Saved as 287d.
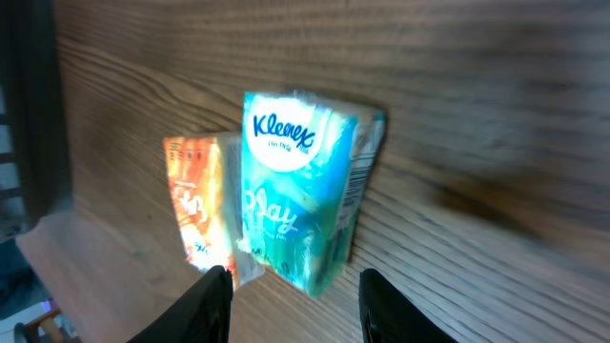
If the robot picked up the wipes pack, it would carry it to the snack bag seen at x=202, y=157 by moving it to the left in the frame.
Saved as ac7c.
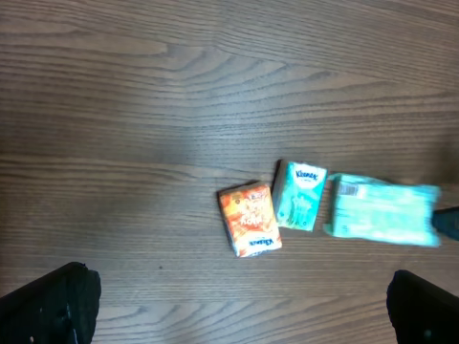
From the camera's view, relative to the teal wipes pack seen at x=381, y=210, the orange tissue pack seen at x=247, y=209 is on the left.
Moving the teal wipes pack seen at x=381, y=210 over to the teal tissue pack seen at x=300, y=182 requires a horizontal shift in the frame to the left.
